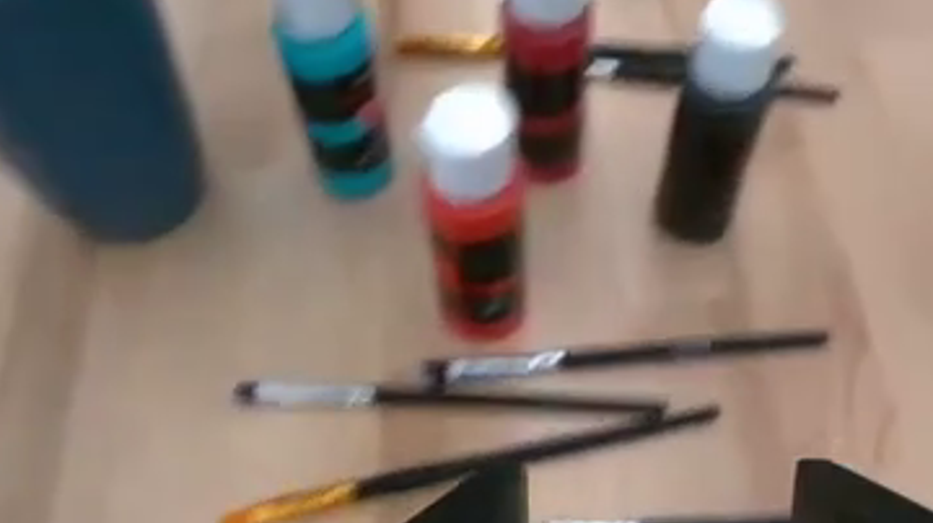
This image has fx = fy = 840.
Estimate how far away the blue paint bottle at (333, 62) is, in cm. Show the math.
True size ≈ 2.8 cm
Edge pixels: (292, 75), (371, 52)
Apparent size = √((371 - 292)² + (75 - 52)²) = 82 px
Distance = focal length × true size / apparent size = 840 × 2.8 / 82 = 28.7 cm
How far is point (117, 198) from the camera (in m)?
0.299
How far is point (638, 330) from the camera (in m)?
0.318
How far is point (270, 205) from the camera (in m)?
0.338
